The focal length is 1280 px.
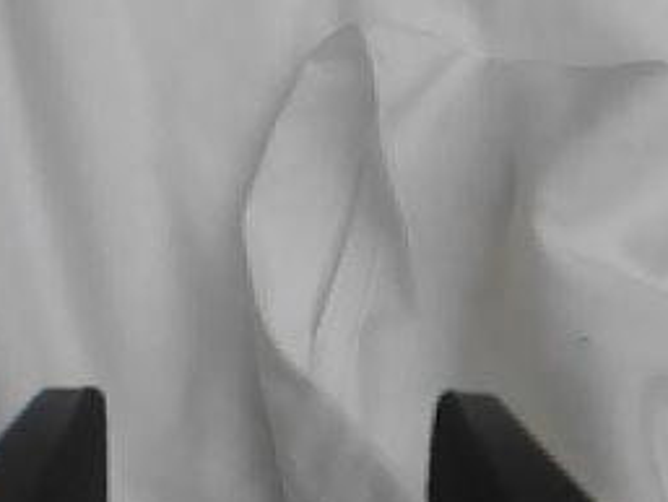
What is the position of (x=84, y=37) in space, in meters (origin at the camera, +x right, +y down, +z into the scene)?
(-0.057, -0.049, 0.290)

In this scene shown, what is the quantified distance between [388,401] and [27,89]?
4.21 inches

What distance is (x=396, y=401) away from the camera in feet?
0.91

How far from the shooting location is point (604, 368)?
0.24 meters

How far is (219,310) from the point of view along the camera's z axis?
28.1cm

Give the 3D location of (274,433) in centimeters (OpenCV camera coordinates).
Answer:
(-1.2, 3.7, 26.9)

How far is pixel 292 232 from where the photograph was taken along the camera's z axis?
0.923 feet

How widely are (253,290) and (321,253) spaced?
1.8 centimetres

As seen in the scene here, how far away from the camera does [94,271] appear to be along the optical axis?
0.28m

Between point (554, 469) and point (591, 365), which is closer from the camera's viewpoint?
point (554, 469)

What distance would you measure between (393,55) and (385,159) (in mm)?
25

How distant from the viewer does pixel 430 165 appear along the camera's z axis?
11.17 inches

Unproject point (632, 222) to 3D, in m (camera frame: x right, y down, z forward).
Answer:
(0.059, -0.006, 0.258)

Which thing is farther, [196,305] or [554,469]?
[196,305]

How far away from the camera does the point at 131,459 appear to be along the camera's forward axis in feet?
0.91

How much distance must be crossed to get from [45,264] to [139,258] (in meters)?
0.02

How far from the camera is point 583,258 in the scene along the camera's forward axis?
25.5 centimetres

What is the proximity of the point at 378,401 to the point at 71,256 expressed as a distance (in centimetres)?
7.4

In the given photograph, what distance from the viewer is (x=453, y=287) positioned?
0.921ft

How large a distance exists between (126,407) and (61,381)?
15 mm
